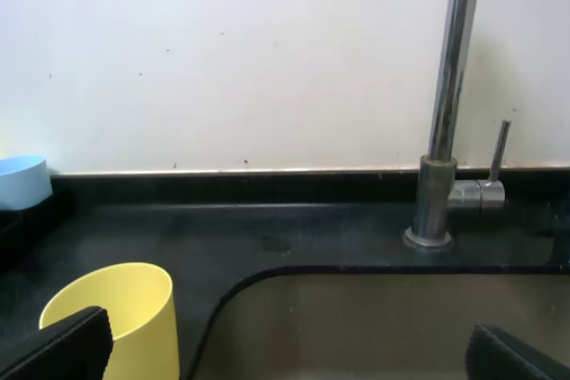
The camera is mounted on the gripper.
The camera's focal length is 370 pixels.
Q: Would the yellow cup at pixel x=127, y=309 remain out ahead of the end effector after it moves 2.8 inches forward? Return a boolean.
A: true
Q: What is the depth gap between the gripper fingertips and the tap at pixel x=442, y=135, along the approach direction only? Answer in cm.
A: Close to 30.2 centimetres.
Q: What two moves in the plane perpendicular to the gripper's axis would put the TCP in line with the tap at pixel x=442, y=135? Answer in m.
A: To line the gripper up with the tap at pixel x=442, y=135 in its own frame, it should move 0.153 metres to the right and 0.039 metres down.
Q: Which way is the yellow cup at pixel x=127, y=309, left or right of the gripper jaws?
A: Easy: left.
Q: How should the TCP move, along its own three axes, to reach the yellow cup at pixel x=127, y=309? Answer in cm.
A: The gripper should go 12.4 centimetres to the left, 12.3 centimetres down and 13.4 centimetres forward.
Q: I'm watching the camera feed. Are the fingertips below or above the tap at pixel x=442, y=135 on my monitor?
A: In the image, the fingertips are below the tap at pixel x=442, y=135.
